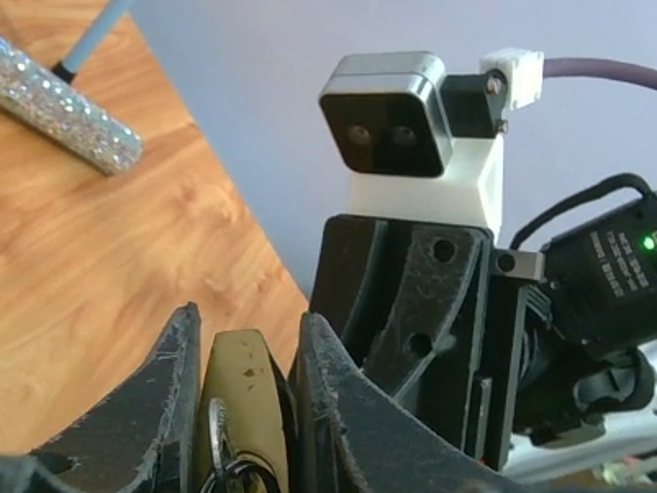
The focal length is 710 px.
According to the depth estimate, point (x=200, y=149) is 728 millimetres from the camera.
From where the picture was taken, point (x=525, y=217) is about 781 millimetres away.
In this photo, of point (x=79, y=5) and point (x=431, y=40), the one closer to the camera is point (x=79, y=5).
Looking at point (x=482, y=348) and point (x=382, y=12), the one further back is point (x=382, y=12).
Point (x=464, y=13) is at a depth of 718 millimetres.
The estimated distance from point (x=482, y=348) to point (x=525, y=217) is 561 millimetres.
